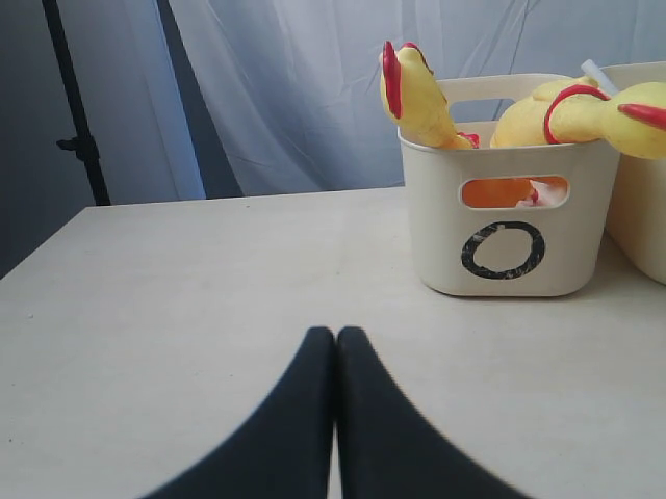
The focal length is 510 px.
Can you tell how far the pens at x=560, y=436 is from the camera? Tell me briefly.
I don't see any pens in this image.
